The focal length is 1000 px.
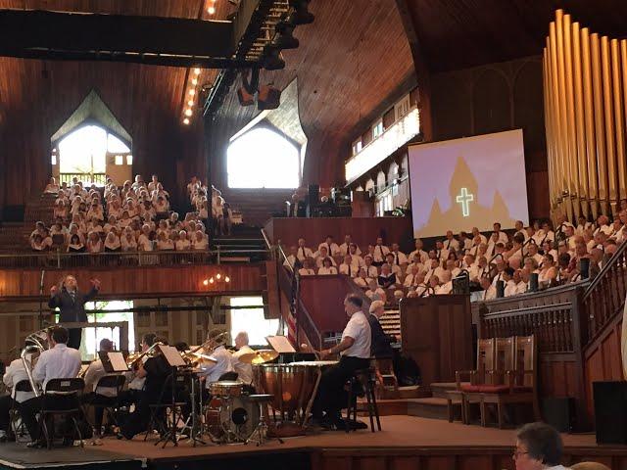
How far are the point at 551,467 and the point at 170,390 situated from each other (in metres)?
6.90

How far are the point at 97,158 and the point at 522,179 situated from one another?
50.6ft

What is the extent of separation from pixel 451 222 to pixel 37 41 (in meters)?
10.1

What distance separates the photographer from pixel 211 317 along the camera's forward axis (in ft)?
77.8

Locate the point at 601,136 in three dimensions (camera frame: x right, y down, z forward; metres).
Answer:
(4.81, -1.65, 16.75)

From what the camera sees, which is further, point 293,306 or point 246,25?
point 293,306

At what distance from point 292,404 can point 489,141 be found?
1179 cm

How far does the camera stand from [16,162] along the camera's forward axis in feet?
95.5

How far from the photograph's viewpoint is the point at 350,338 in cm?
1012

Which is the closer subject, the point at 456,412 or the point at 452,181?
the point at 456,412

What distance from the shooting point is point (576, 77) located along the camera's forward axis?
17250 mm

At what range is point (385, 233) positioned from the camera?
22531 mm

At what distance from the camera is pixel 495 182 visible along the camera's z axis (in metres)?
20.6

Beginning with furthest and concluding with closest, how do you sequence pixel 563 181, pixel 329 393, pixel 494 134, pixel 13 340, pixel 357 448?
pixel 13 340 > pixel 494 134 > pixel 563 181 > pixel 329 393 > pixel 357 448

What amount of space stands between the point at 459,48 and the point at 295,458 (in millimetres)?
13996

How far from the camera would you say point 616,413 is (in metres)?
8.16

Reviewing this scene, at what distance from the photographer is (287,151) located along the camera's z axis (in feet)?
105

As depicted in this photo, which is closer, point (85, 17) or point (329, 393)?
point (329, 393)

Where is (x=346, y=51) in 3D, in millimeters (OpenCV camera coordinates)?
(814, -4555, 24844)

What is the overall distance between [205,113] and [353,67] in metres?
5.28

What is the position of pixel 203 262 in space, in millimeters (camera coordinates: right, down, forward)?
(-2336, 592, 21234)

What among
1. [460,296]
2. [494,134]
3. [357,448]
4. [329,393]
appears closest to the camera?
[357,448]

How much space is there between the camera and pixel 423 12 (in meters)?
20.9
